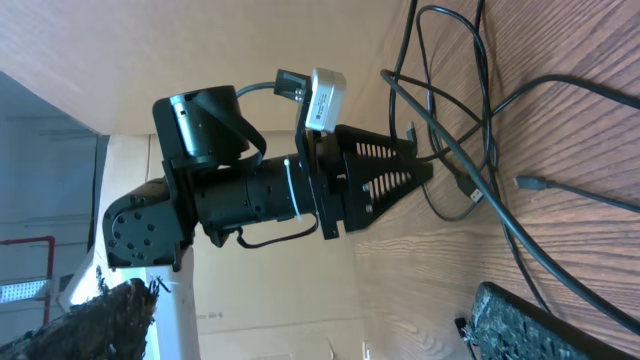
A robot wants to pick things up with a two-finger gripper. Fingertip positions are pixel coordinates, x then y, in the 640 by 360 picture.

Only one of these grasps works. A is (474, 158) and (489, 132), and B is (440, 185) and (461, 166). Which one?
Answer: A

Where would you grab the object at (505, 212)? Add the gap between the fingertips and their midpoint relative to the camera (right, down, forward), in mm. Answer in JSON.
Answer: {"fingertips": [[478, 162], [493, 141]], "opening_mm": 29, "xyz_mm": [149, -23, 286]}

